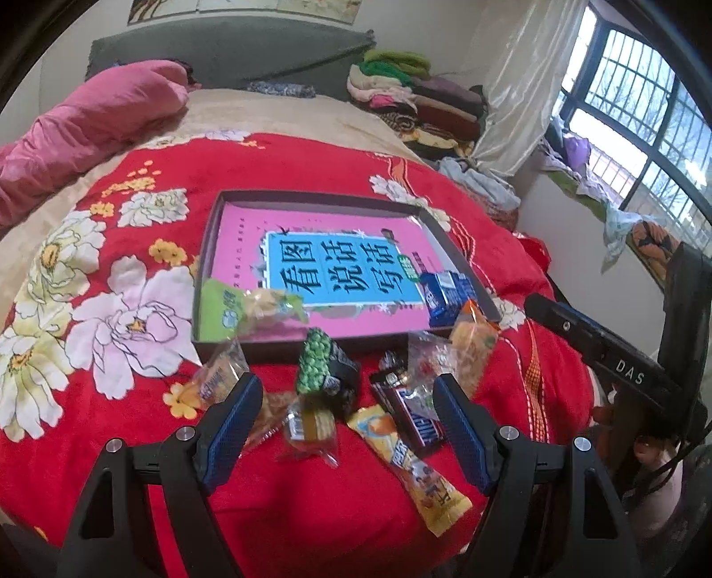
<question>Find out if the surface at (185, 183) is farther than 20 inches from the camera
Answer yes or no.</question>
<answer>no</answer>
<question>Would you say the surface at (267, 129) or the surface at (428, 343) is farther from the camera? Use a full sentence.</question>
<answer>In terms of distance to the camera, between the surface at (267, 129) and the surface at (428, 343) the larger belongs to the surface at (267, 129).</answer>
<question>Check whether the distance from the camera to the surface at (503, 243) is below 40 inches. Answer yes or no.</question>
<answer>yes</answer>
